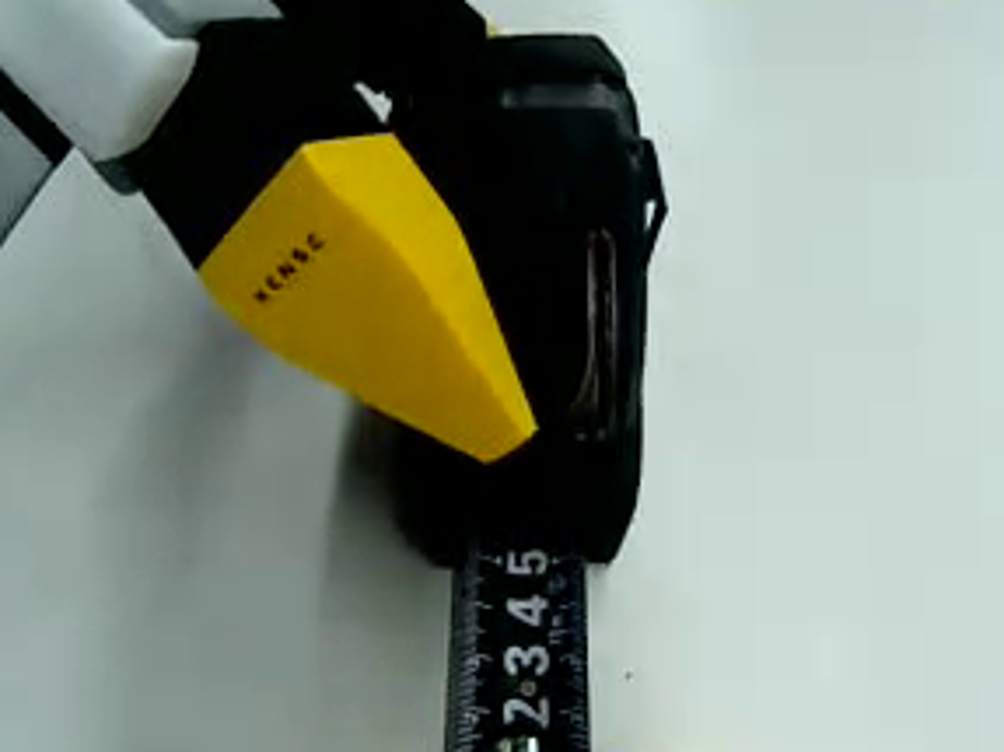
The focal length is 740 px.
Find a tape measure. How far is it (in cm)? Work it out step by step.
Location: (519, 715)
Edges: (449, 690), (585, 690)
Size in the image = 585 − 449 = 136 px
True size ≈ 2.3 cm
Distance from the camera = focal length × true size ÷ size in the image = 740 × 2.3 ÷ 136 = 12.5 cm
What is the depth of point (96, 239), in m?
0.243
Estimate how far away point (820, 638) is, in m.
0.137
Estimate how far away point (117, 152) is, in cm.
8.1
